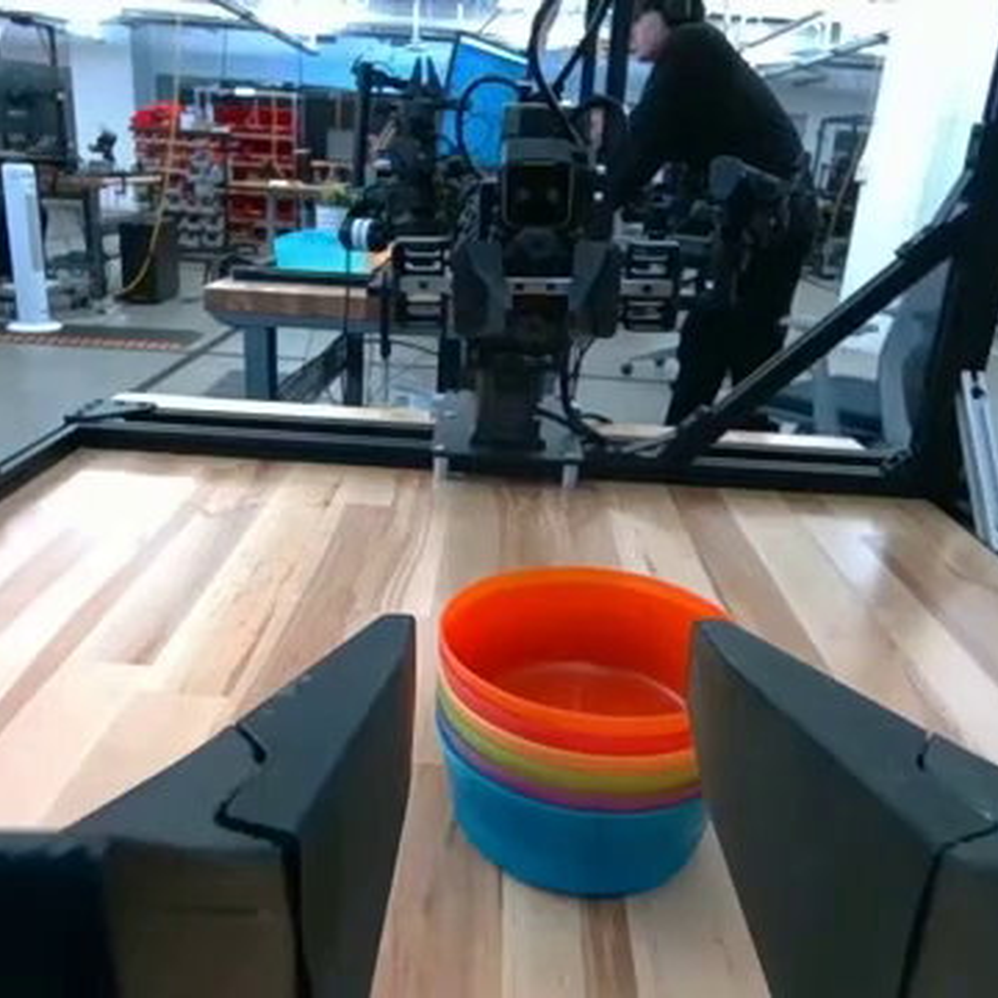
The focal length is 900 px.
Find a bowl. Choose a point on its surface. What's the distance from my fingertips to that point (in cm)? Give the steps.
Where the fingertips would meet: pixel (568, 664), depth ≈ 11.0 cm
Bowl: pixel (586, 855), depth ≈ 30.7 cm
Ahead = object depth - fingertip depth = 30.7 - 11.0 = 19.7 cm
Right of the fingertips ≈ 2.4 cm
Down from the fingertips ≈ 10.0 cm
Distance = √(ahead² + right² + down²) = √(19.7² + 2.4² + 10.0²) = 22.2 cm
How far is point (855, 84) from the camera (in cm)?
430.8
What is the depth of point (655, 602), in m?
0.379
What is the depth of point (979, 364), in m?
0.720
